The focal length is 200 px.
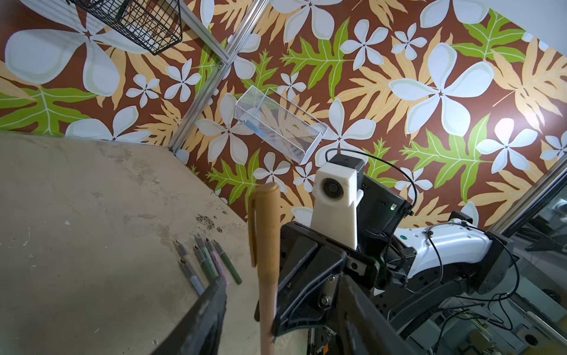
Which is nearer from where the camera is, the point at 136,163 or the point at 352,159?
the point at 352,159

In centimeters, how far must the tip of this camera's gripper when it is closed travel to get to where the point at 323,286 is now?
10.0

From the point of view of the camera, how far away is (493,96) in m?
0.58

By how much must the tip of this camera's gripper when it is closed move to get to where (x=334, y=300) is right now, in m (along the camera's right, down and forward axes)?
(0.049, 0.056, 0.087)

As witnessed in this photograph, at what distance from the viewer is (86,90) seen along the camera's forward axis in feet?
1.51

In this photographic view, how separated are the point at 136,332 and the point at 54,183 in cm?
29.2

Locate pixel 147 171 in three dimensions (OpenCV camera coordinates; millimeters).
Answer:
(-378, -11, 556)

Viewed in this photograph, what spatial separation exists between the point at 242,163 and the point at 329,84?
1.344 feet

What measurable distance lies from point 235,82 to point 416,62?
611mm

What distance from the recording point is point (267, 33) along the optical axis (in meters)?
0.72

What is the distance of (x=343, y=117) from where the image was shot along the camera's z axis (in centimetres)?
66.9

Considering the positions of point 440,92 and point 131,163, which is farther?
point 440,92

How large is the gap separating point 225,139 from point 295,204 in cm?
36.1

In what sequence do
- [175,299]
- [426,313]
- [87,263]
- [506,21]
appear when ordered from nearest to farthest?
[87,263] < [175,299] < [426,313] < [506,21]

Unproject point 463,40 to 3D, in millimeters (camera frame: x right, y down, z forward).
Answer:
(534, -371, 584)

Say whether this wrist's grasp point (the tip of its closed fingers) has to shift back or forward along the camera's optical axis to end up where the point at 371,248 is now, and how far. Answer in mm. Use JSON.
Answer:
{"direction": "forward", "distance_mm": 165}

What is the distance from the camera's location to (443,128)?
0.61 m

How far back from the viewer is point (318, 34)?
2.220 feet

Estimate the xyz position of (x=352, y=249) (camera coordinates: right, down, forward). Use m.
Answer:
(0.069, 0.068, 0.194)

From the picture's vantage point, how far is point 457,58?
1.937 feet

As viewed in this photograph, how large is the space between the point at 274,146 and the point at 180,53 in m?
0.38

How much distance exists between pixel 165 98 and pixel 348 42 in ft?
2.06

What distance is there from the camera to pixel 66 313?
0.24 m

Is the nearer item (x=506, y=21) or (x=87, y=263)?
(x=87, y=263)

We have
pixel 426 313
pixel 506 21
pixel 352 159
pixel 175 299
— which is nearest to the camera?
pixel 352 159

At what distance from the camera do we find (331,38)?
66.7cm

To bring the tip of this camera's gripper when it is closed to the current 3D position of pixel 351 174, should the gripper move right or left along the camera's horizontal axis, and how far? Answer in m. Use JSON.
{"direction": "right", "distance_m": 0.059}
